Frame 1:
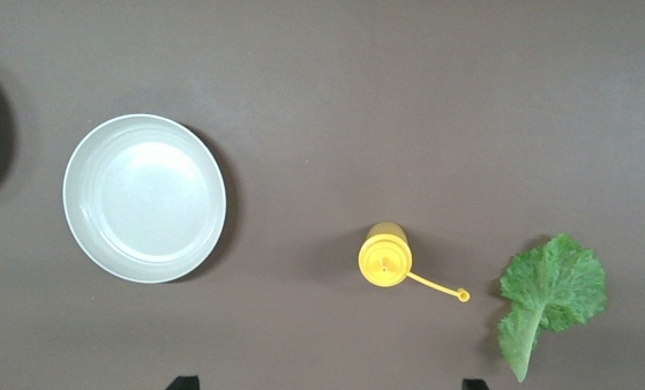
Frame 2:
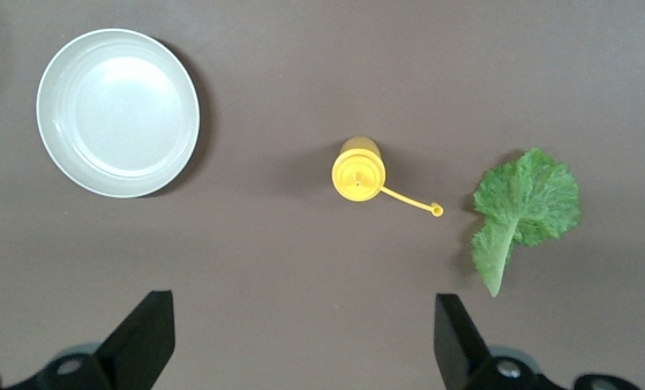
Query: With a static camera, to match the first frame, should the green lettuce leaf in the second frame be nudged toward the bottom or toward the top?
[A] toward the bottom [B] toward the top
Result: [A]
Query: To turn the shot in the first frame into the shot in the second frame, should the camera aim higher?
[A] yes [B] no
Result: [B]
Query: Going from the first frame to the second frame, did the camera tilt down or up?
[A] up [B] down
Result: [B]
